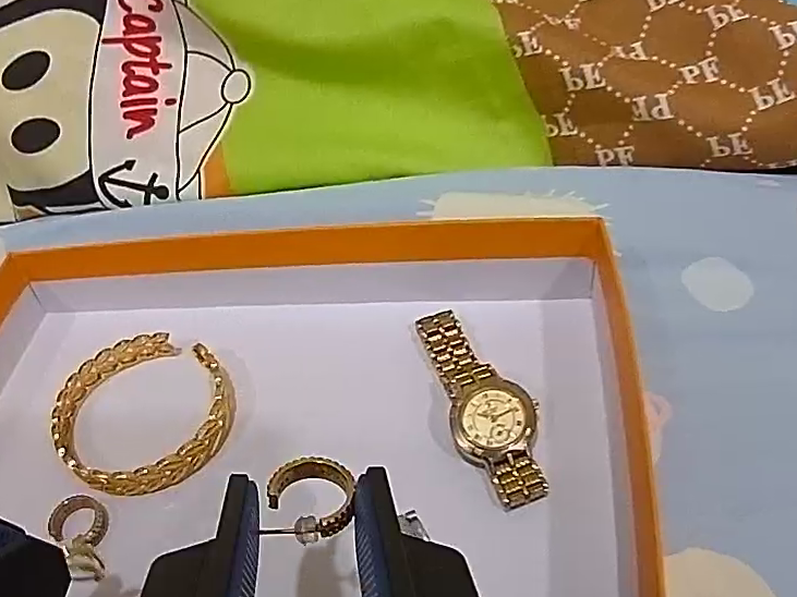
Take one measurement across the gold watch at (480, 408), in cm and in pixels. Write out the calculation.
Actual span ≈ 2.2 cm
Opposite edges: (449, 419), (526, 393)
Span in the image = sqrt((526 - 449)^2 + (419 - 393)^2) = 81 px
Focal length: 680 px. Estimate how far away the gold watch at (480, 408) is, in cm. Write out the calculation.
Distance = focal length * actual span / span in the image = 680 * 2.2 / 81 = 18.5 cm
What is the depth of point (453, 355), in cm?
18.9
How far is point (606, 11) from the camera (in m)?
0.254
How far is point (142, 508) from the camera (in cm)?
18.1
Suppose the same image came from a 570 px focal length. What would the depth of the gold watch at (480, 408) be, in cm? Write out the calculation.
Distance = focal length * actual span / span in the image = 570 * 2.2 / 81 = 15.5 cm
